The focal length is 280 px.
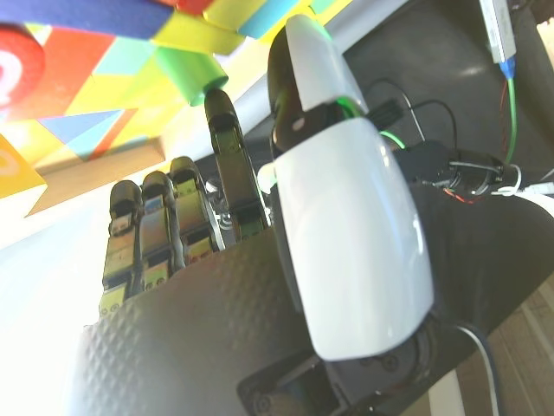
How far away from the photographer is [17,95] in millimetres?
66
